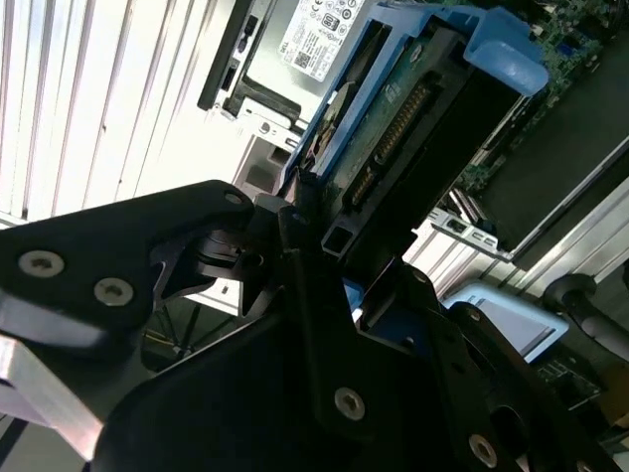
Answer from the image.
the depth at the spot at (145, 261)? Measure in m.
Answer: Roughly 0.077 m from the viewpoint.
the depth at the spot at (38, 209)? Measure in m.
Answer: Roughly 0.578 m from the viewpoint.
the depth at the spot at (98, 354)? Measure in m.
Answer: Roughly 0.064 m from the viewpoint.
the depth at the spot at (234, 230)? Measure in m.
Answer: Roughly 0.107 m from the viewpoint.
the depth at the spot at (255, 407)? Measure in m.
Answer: Roughly 0.064 m from the viewpoint.
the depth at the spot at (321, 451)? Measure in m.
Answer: Roughly 0.061 m from the viewpoint.
